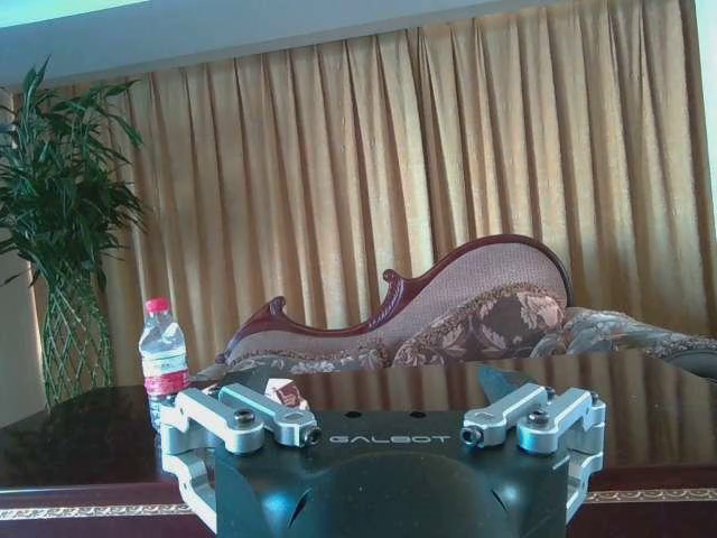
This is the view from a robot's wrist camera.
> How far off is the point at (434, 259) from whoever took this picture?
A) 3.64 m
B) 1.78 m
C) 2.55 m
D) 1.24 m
C
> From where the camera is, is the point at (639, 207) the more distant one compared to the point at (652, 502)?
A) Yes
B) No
A
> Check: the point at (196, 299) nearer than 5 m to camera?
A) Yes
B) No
A
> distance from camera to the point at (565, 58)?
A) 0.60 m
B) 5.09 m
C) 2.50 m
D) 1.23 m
C
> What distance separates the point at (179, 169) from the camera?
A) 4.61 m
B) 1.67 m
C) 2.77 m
C
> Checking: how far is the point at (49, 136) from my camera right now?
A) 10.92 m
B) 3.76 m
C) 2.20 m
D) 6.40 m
C
